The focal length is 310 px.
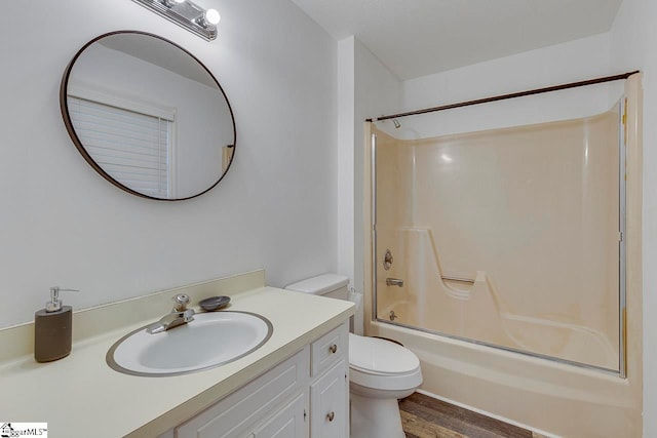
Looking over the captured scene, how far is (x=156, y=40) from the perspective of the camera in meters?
1.12

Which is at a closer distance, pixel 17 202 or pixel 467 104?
pixel 17 202

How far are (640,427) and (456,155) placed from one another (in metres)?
1.92

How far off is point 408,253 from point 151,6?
2271 mm

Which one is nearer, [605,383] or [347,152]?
[605,383]

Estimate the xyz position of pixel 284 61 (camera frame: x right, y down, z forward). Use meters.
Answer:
(-0.24, -0.87, 1.68)

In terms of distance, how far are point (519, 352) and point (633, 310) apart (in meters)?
0.55

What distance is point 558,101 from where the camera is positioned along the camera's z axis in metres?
2.21

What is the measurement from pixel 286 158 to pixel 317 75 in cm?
64

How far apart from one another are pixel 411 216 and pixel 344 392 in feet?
5.95

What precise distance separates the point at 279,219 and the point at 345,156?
29.2 inches

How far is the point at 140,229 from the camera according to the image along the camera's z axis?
1.08m

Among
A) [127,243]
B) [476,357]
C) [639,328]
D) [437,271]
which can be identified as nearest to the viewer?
[127,243]

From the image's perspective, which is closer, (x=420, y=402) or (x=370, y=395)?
(x=370, y=395)

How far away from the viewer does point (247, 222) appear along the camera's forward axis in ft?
4.82

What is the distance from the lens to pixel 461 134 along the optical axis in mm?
2537

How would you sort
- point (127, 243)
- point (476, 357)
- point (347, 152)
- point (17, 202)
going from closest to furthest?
point (17, 202), point (127, 243), point (476, 357), point (347, 152)

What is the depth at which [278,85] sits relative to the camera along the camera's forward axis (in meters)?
1.63

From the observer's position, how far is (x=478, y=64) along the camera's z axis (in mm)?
2516

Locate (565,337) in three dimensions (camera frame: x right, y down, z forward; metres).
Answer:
(1.62, 0.82, 2.10)

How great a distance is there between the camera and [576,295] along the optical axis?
6.97 ft

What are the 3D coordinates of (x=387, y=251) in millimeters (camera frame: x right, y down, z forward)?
(461, 256, 2389)

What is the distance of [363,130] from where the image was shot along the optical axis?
2188mm
